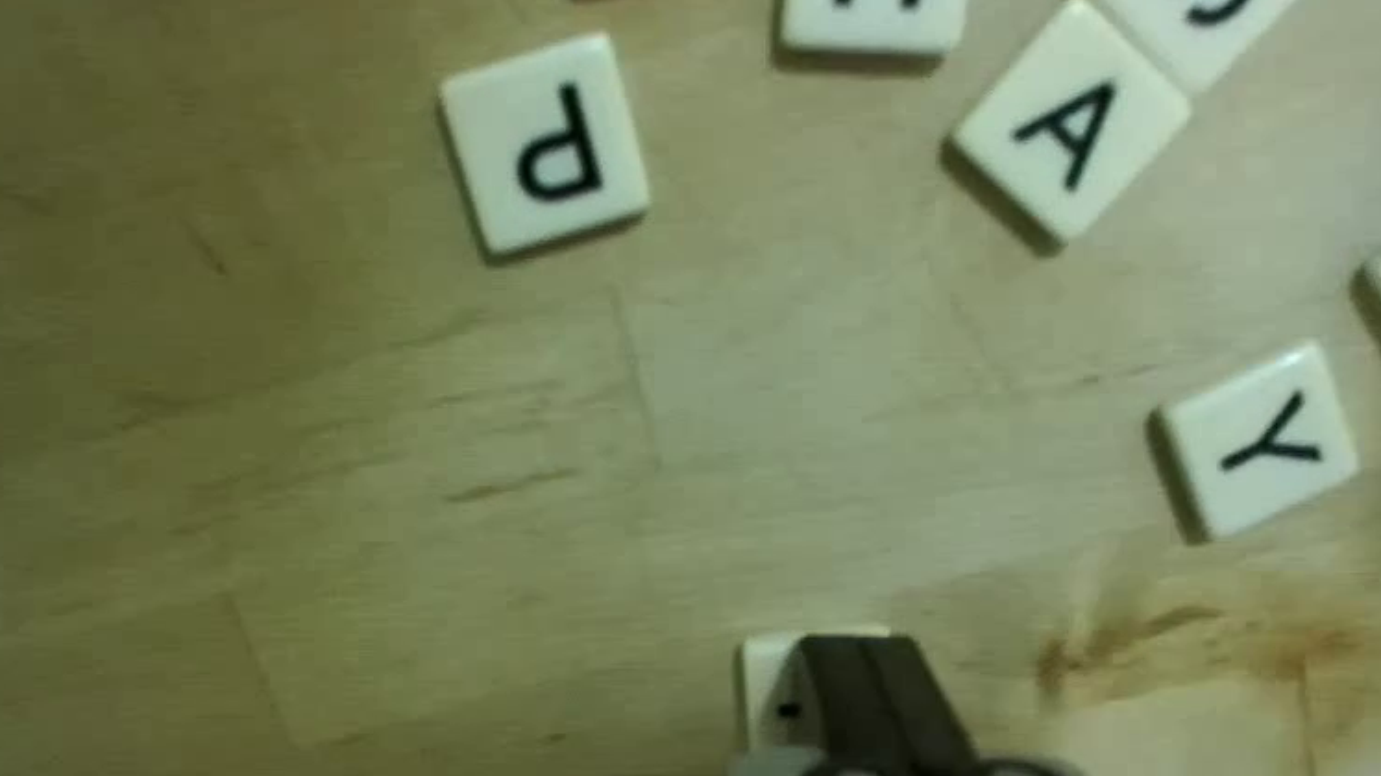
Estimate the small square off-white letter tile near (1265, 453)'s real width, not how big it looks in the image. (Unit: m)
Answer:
0.019
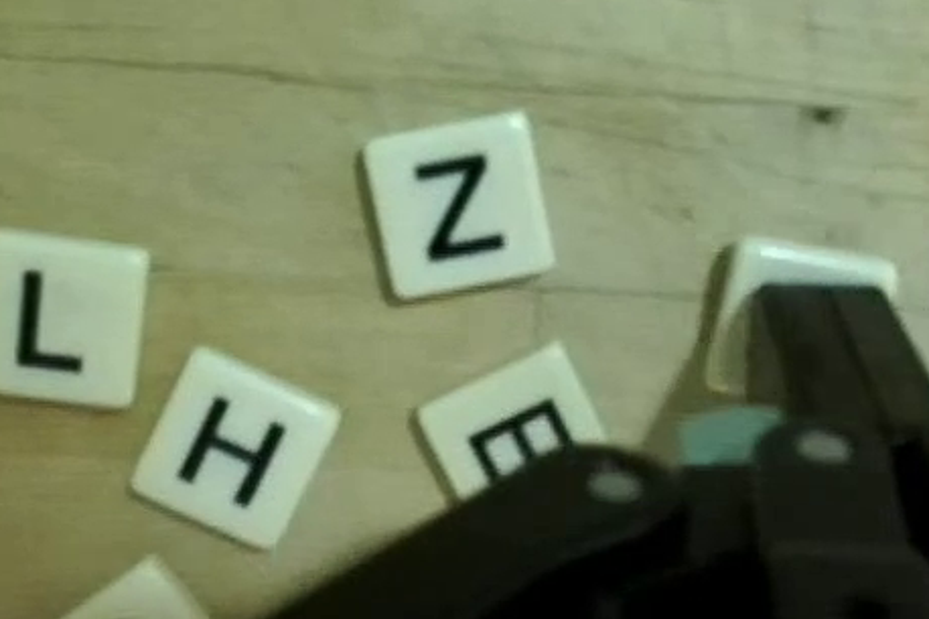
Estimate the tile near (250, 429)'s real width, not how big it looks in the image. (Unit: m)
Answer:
0.019
